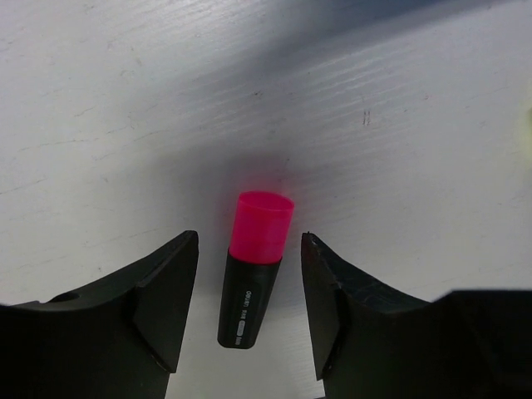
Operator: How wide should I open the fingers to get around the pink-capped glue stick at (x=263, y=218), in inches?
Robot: 1.0
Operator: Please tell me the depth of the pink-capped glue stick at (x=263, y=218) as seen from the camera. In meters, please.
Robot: 0.148
